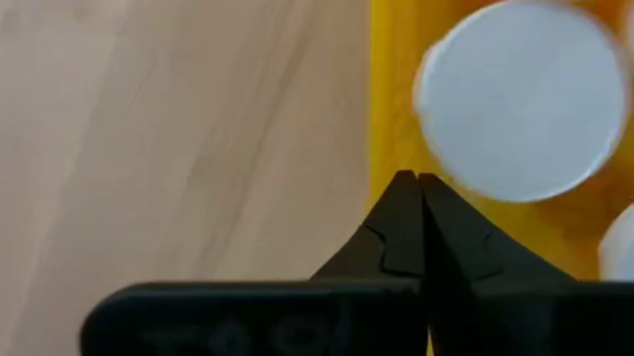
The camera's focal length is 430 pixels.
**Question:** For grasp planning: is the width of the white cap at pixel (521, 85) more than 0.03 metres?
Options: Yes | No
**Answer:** Yes

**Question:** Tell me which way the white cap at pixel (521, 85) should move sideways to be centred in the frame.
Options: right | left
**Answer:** left

